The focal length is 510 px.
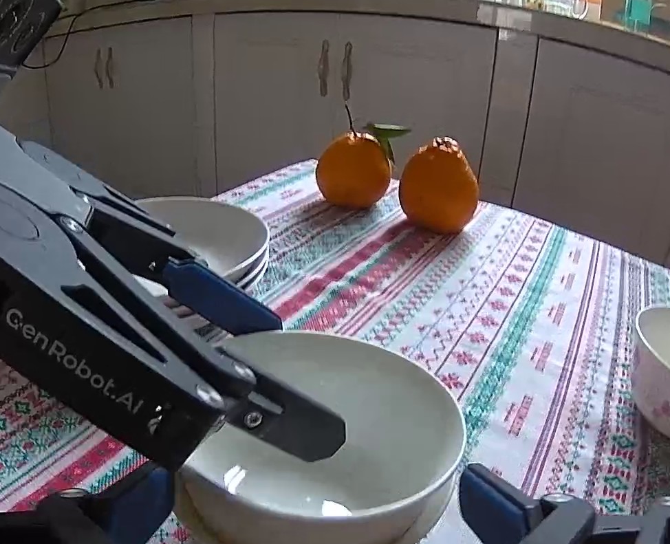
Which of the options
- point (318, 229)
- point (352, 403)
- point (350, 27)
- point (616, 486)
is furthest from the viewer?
point (350, 27)

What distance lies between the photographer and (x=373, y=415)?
0.191 metres

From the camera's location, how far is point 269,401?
0.133 metres

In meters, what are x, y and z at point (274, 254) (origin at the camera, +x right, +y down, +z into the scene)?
(-0.052, -0.016, 0.444)

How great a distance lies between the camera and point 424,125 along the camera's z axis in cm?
113.8

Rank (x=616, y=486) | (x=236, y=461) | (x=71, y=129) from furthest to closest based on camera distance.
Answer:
(x=71, y=129)
(x=616, y=486)
(x=236, y=461)

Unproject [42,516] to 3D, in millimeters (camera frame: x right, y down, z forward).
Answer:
(-54, 43, 75)

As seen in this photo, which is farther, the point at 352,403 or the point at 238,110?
the point at 238,110

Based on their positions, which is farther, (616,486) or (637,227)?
(637,227)

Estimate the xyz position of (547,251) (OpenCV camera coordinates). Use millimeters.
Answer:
(222, -27, 506)

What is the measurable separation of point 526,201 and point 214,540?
1.096 m

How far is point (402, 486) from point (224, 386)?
0.089 meters

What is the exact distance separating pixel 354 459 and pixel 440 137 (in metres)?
1.047

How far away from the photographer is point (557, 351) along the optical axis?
1.133 feet

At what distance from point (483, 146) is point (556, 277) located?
2.339 ft

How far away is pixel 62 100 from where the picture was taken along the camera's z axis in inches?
65.46

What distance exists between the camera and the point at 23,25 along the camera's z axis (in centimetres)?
12.3

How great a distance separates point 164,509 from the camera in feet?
0.359

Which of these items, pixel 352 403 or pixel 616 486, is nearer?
pixel 352 403

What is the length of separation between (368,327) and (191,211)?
0.609ft

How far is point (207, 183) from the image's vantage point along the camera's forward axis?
59.35 inches

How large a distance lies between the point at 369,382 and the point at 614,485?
0.531 feet

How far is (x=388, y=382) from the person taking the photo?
0.193 meters
